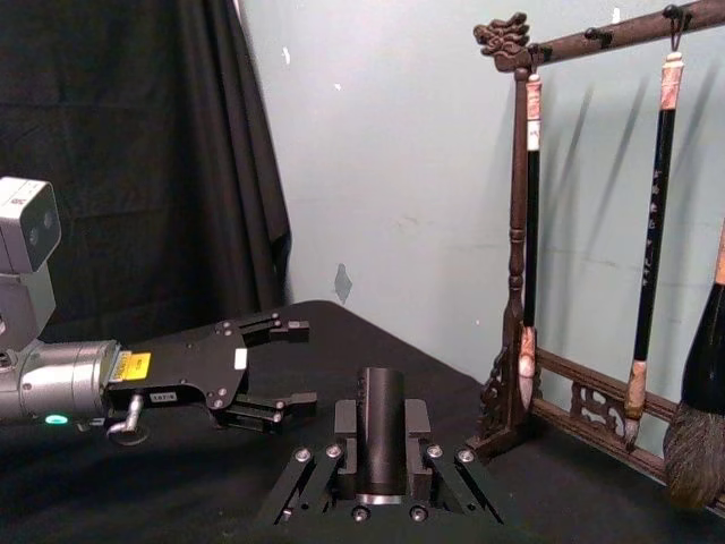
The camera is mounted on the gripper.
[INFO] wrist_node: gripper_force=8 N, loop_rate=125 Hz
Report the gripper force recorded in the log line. The recorded gripper force is 8 N.
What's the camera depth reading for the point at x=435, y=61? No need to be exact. 19 inches
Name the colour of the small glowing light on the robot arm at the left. Green
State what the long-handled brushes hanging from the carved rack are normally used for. Calligraphy or ink painting
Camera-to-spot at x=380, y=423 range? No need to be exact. 6 inches
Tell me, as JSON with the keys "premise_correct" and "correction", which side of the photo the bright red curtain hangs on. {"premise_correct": false, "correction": "The curtain is black, not bright red; it hangs on the left side of the photo."}
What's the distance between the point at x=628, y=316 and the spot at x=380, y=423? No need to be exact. 12 inches
